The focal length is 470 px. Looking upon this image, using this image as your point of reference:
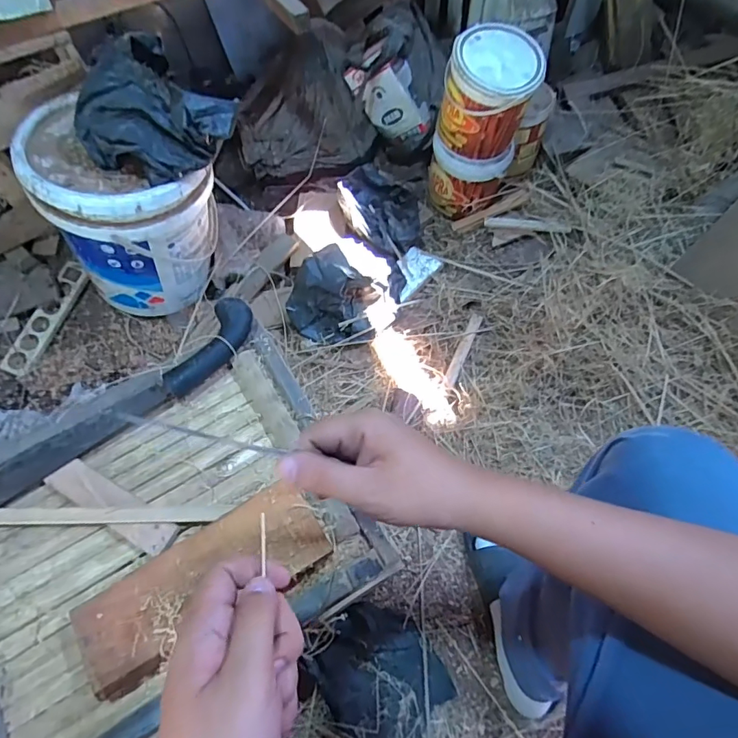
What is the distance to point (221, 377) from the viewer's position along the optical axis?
1.891 ft

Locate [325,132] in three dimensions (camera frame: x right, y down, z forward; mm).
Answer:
(-113, -613, 1224)

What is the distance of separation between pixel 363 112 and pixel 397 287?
53.1 centimetres

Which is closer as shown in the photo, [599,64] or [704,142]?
[704,142]

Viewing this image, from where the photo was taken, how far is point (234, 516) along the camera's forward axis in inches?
18.70

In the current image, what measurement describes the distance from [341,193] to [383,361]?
0.390m

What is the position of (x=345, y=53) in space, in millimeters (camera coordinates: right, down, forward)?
(-59, -790, 1183)

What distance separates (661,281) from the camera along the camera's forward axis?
0.933m

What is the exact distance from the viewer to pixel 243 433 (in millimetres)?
545

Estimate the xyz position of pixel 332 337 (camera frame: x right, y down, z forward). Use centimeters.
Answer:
(-7.6, -6.7, 99.7)

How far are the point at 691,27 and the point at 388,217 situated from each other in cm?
110.0

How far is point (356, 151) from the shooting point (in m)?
1.216

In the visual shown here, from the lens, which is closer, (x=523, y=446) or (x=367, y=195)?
(x=523, y=446)

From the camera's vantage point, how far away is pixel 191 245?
92.8 centimetres

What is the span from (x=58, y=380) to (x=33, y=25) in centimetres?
62.9

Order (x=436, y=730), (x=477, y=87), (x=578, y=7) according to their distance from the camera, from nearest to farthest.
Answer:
(x=436, y=730)
(x=477, y=87)
(x=578, y=7)

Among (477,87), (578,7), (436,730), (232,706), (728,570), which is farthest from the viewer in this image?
(578,7)

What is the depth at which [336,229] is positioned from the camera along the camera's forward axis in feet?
3.703

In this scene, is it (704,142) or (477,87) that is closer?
(477,87)

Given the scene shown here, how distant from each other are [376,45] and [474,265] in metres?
0.575

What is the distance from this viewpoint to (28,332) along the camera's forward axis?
1.003 metres

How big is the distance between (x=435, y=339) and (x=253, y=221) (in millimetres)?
502

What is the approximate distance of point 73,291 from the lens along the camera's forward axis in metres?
1.048
